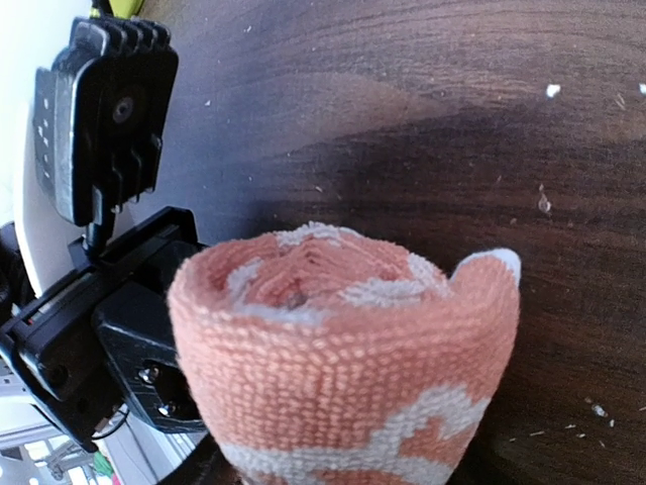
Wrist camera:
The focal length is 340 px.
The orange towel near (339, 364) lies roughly 6 centimetres from the fingertips.
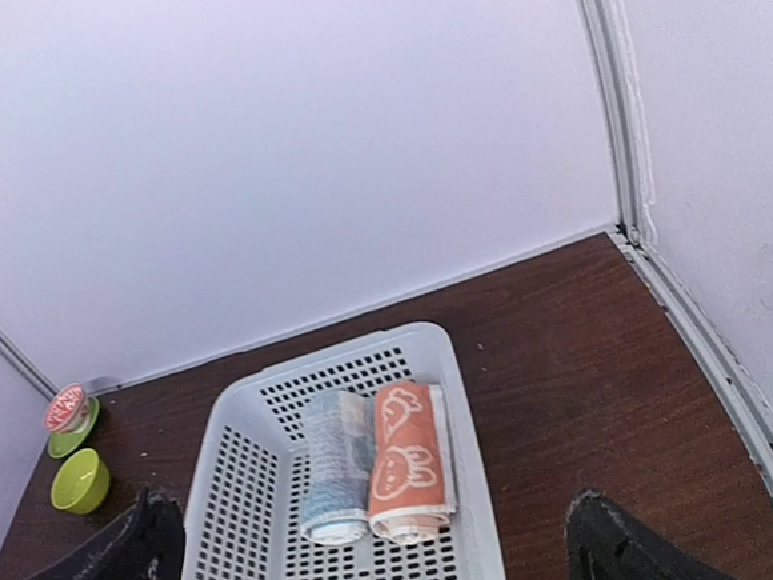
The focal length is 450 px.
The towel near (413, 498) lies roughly 26 centimetres from the fingertips.
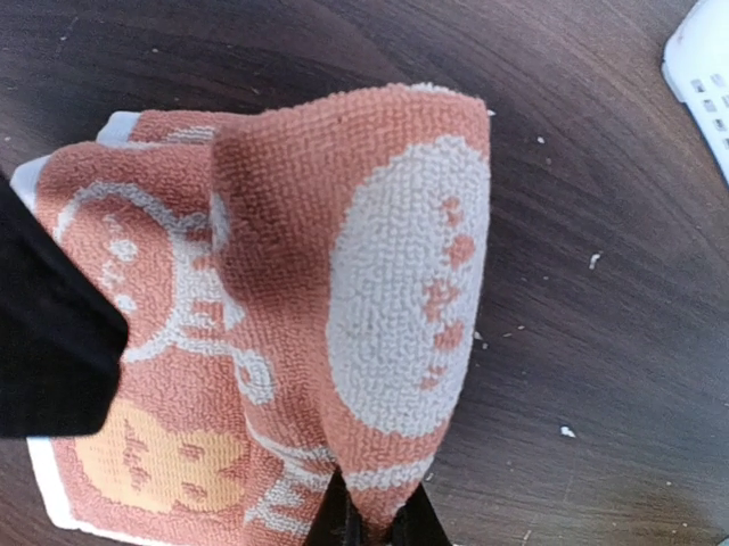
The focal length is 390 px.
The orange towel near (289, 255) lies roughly 6 centimetres from the fingertips.
